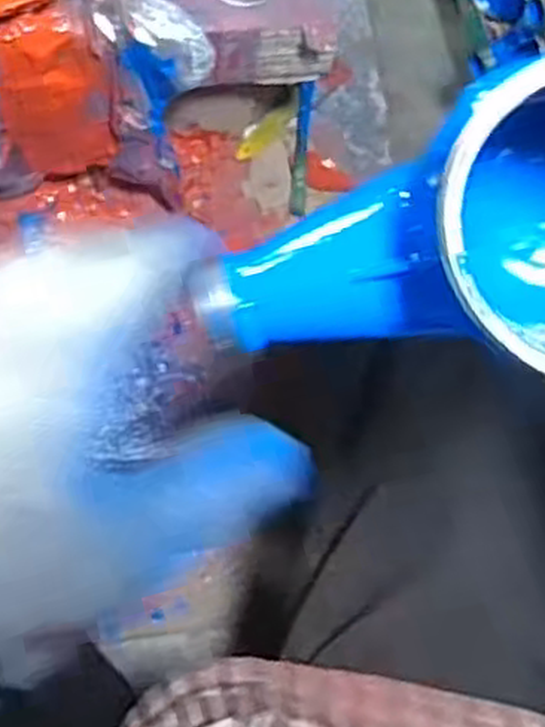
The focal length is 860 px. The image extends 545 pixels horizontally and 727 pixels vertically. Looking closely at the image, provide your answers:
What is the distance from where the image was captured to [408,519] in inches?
18.82

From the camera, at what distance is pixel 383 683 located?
1.597 ft

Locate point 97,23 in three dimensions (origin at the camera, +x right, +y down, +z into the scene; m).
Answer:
(-0.128, -0.252, 0.592)

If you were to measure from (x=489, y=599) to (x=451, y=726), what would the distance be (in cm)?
6.4

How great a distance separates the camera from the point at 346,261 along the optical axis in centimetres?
24.4

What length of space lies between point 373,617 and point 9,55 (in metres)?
0.44

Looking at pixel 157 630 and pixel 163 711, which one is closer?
pixel 163 711

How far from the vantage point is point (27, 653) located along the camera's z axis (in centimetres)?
21.8

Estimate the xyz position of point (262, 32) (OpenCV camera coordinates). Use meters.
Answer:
(-0.006, -0.260, 0.646)

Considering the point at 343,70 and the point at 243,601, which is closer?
the point at 243,601

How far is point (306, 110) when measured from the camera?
91.2 centimetres

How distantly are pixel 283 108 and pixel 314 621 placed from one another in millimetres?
572

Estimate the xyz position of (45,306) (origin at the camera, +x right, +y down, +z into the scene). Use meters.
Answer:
(-0.063, -0.016, 0.232)

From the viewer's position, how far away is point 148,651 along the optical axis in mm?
772

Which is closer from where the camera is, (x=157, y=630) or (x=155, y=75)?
(x=155, y=75)

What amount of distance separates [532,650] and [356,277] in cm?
29.3

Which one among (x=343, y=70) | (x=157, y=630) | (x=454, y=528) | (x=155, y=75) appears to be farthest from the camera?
(x=343, y=70)

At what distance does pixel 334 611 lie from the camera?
1.635 feet

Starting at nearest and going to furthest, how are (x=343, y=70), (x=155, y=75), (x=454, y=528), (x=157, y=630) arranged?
(x=454, y=528) → (x=155, y=75) → (x=157, y=630) → (x=343, y=70)

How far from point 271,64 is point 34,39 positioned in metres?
0.21

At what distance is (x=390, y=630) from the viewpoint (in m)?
0.49

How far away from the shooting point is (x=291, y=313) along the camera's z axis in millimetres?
247

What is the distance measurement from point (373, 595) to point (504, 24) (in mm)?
599
